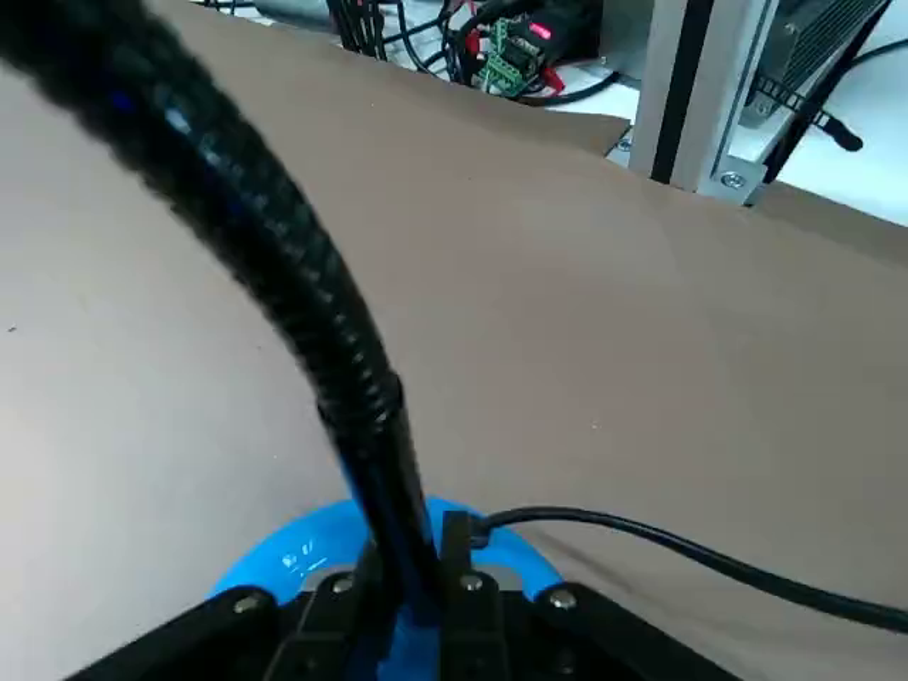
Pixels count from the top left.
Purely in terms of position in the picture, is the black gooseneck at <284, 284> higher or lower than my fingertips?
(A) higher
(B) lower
A
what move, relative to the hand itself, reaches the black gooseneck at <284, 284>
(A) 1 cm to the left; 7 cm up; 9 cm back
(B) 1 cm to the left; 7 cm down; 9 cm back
A
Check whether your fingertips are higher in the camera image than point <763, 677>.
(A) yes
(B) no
A
